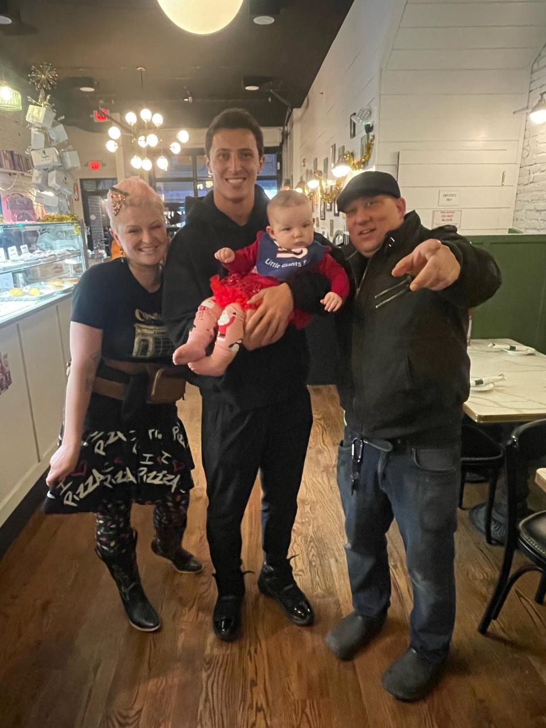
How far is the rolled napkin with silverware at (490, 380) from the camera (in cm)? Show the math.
Edge pixels: (470, 383), (505, 378)
Real size ≈ 15.9 cm
Size in pixels = √((505 − 470)² + (383 − 378)²) = 35 px
Focal length ≈ 480 px
Distance from the camera = focal length × real size / size in pixels = 480 × 15.9 / 35 = 218.1 cm
